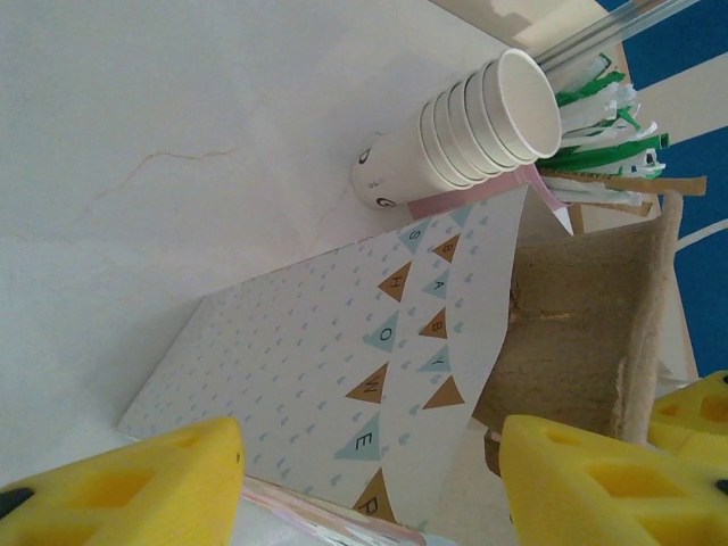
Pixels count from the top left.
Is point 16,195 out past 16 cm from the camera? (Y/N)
Y

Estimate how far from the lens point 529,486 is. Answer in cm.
7.9 cm from the camera.

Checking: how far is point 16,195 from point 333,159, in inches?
Approximately 10.5 in.

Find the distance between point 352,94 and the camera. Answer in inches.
19.4 in.

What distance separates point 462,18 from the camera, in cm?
About 70.6 cm.

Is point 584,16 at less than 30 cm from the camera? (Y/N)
N

